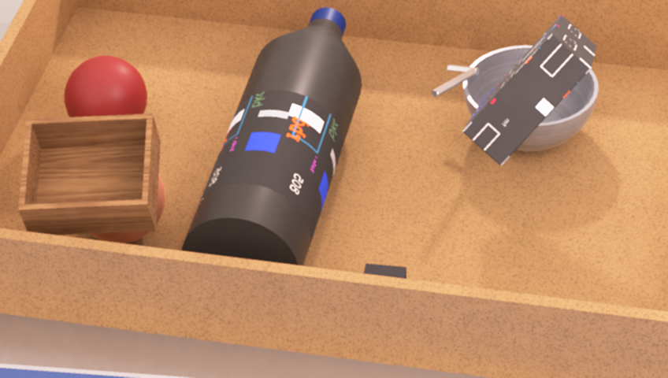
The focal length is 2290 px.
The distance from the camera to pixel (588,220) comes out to one hundred seventy-seven centimetres.
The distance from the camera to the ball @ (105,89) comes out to one hundred eighty-one centimetres.
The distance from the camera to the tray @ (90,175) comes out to one hundred seventy-one centimetres.
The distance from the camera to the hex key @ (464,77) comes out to one hundred eighty-one centimetres.
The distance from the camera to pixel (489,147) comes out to one hundred sixty-two centimetres.
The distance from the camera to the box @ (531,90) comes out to one hundred sixty-one centimetres.
